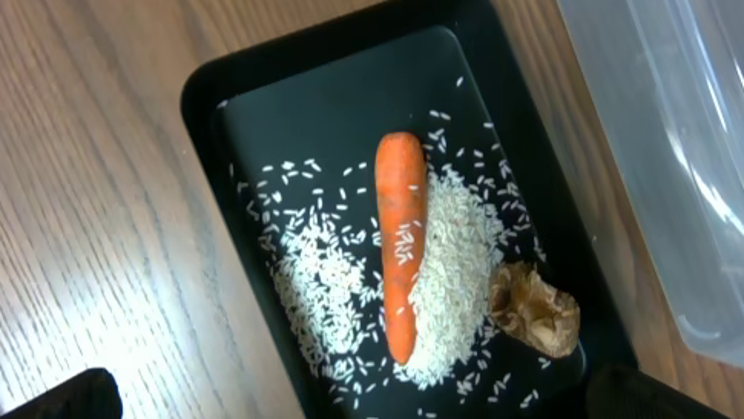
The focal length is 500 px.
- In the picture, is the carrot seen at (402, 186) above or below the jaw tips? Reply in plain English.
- The carrot seen at (402, 186) appears above the jaw tips in the picture.
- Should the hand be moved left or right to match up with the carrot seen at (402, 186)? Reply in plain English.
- Looks like right.
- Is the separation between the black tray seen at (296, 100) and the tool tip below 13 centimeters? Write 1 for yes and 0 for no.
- 0
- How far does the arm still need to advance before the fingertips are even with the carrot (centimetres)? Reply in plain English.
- That'd be 19.7 centimeters.
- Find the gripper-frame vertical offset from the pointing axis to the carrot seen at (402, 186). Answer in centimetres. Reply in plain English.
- Move the gripper 4.0 centimeters down.
